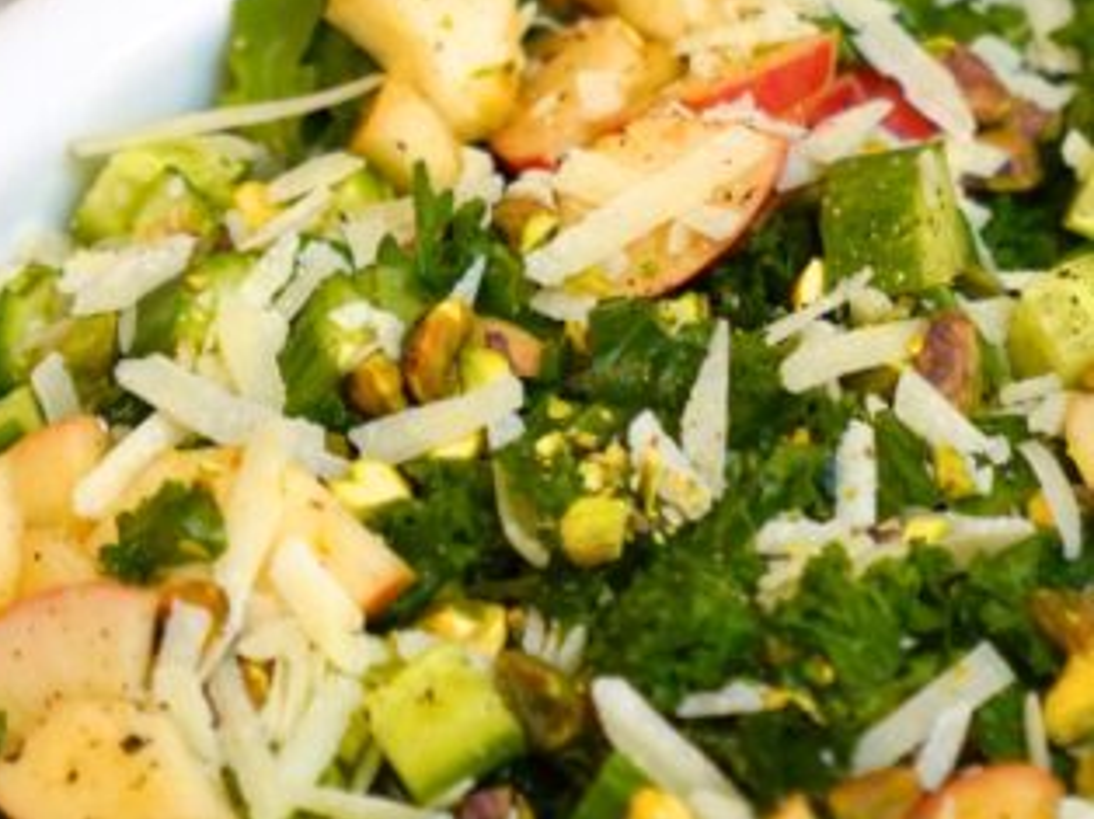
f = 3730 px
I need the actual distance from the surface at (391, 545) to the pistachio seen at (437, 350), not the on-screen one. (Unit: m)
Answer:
0.037m
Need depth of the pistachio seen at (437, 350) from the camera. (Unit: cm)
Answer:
57.6cm
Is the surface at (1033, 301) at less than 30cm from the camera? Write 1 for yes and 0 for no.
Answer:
0
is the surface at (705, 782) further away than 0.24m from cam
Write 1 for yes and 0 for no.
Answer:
1
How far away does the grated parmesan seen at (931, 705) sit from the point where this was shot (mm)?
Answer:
532mm
